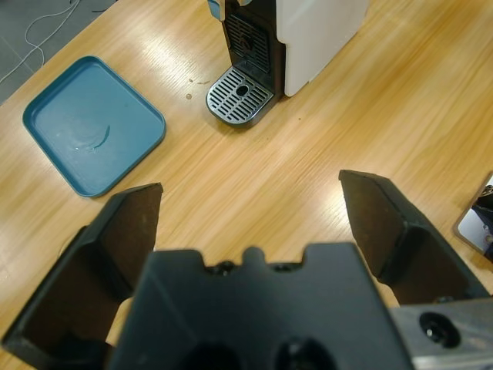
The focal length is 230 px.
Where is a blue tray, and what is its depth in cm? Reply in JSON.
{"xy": [93, 125], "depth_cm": 37.1}
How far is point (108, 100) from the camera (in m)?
0.380
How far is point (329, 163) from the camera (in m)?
0.317
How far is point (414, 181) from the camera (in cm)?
29.8
